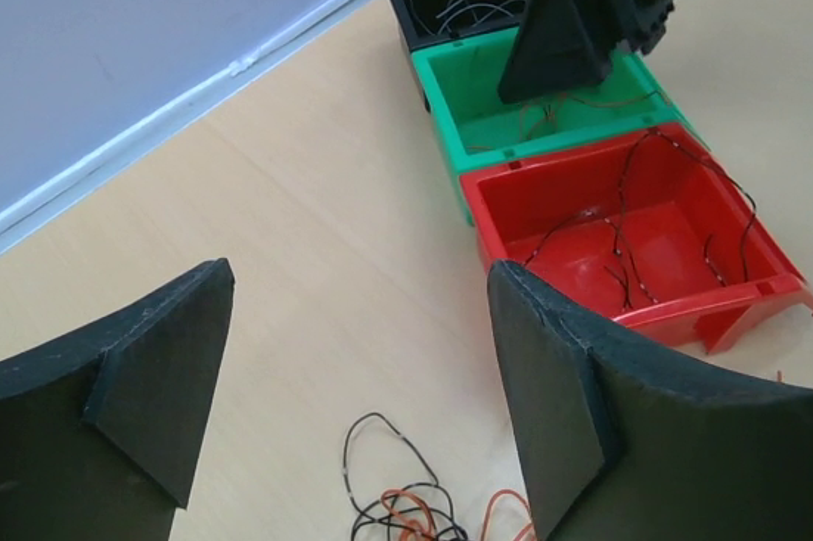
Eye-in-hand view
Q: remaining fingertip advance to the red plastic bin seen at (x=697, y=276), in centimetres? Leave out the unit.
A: 11.7
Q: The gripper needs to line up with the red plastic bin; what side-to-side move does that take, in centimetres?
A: right by 21.1
